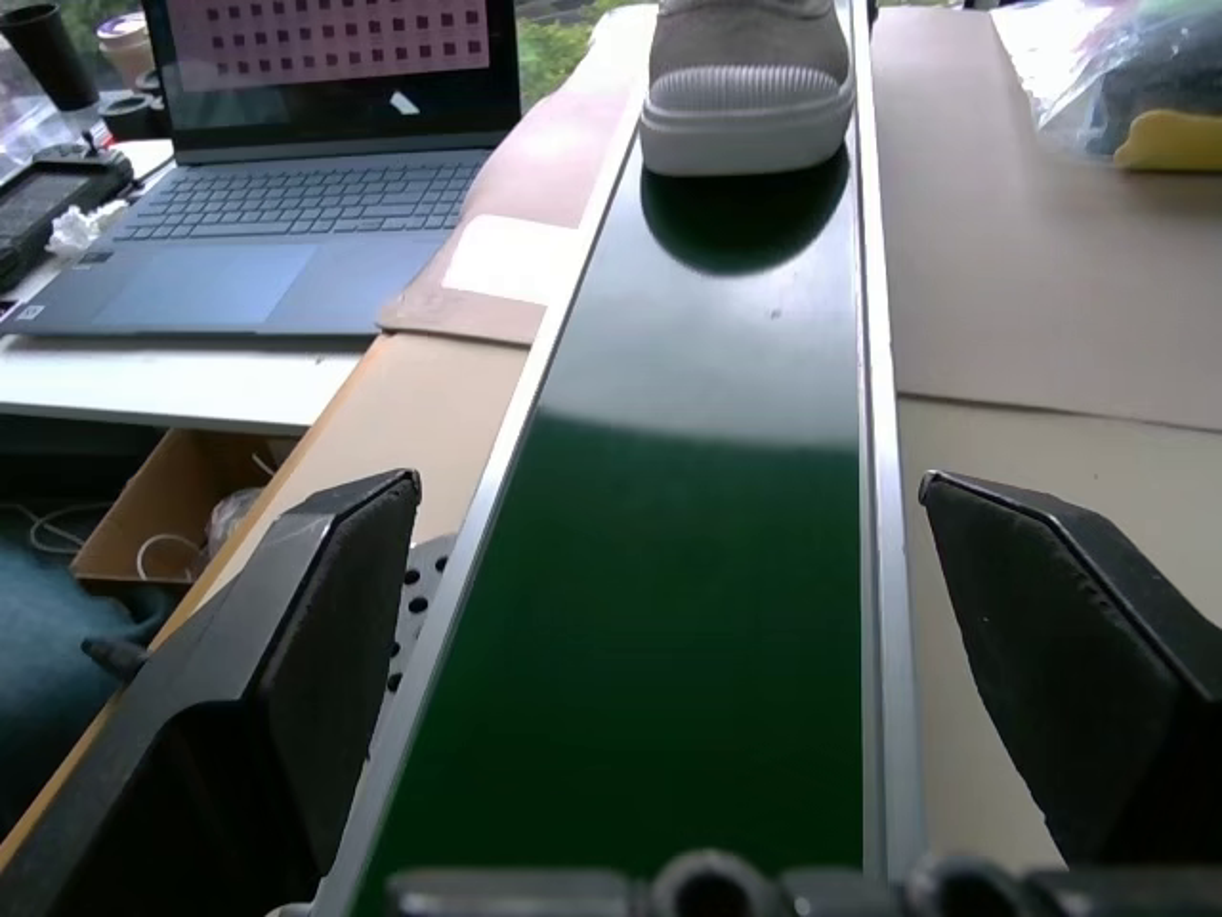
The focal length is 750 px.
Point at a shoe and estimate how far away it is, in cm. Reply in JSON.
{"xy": [753, 94], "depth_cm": 26.2}
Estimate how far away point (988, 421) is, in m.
0.244
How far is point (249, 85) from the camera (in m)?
0.609
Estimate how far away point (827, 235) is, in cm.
23.7
